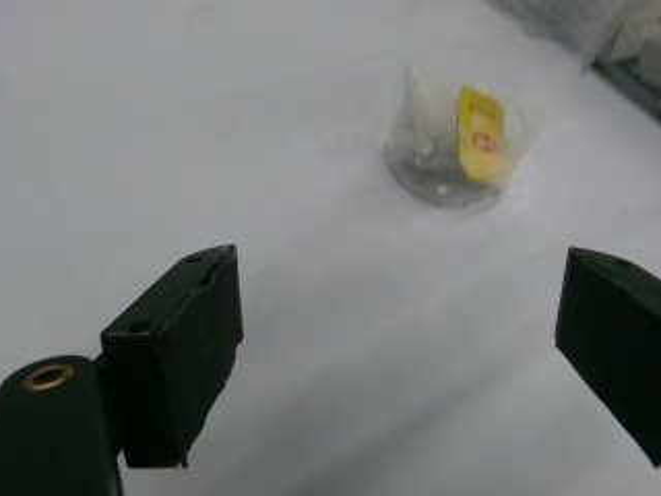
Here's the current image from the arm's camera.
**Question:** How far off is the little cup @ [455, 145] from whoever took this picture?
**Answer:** Approximately 0.150 meters.

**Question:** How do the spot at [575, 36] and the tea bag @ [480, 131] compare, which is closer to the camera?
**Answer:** The tea bag @ [480, 131] is the nearer one.

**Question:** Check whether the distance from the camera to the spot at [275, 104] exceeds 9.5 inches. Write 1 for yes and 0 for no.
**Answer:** 0

